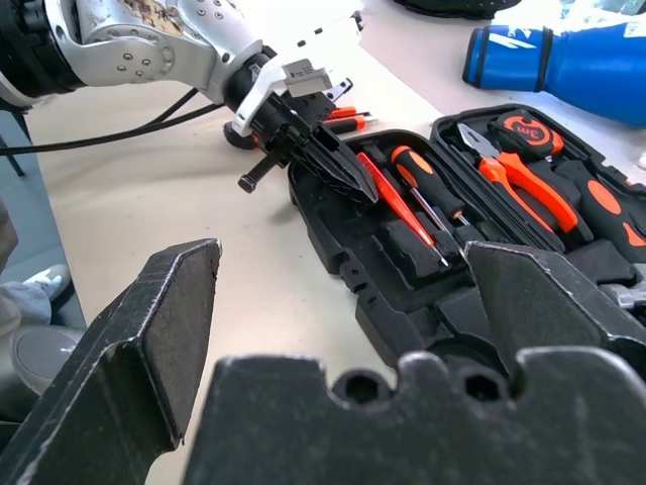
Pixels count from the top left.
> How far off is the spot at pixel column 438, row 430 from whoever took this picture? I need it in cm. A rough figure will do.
Around 5 centimetres
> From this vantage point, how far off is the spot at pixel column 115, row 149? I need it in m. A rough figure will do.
Around 0.33 metres
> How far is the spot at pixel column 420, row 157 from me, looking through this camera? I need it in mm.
Around 335 millimetres
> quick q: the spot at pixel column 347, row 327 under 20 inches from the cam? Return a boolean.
True
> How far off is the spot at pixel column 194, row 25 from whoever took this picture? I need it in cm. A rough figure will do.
Around 25 centimetres
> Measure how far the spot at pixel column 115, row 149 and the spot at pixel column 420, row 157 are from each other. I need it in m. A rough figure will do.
Around 0.26 metres
